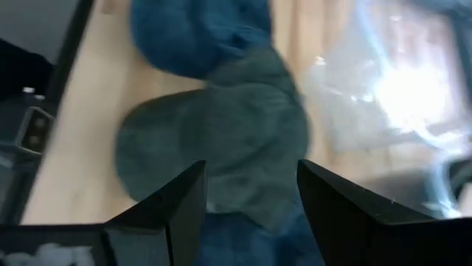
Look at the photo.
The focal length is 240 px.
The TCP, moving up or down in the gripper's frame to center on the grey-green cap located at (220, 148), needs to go 43 mm down.
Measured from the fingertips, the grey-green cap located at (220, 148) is 130 mm away.
